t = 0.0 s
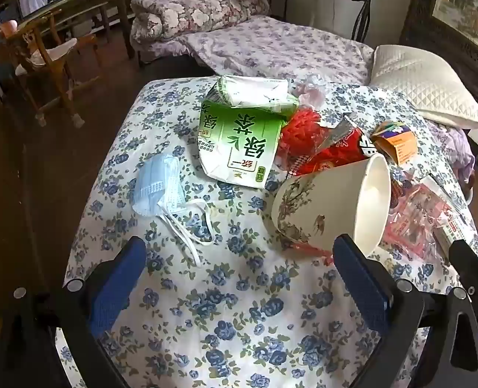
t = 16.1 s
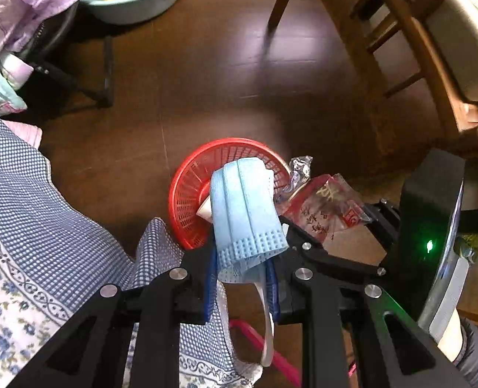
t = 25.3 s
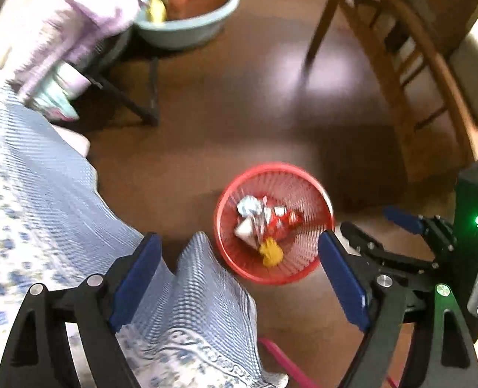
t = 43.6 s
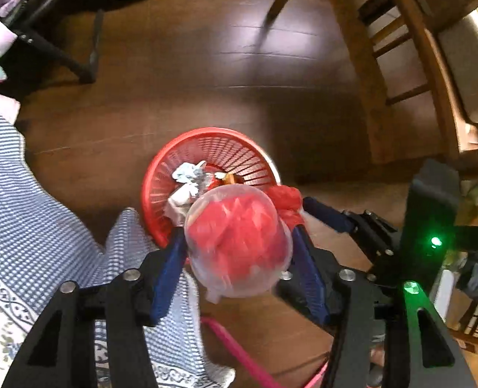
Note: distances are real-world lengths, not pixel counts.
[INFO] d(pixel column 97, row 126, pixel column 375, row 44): 57.9 centimeters
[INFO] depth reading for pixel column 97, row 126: 43.8 centimeters
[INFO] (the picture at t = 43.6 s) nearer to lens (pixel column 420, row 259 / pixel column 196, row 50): pixel column 420, row 259
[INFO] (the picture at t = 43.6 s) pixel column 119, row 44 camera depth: 43.6 centimeters
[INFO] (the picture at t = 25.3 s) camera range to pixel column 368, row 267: 8.1 centimeters
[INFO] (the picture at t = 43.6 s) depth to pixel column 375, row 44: 25.1 centimeters
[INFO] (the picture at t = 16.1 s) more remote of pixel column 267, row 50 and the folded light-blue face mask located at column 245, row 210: pixel column 267, row 50
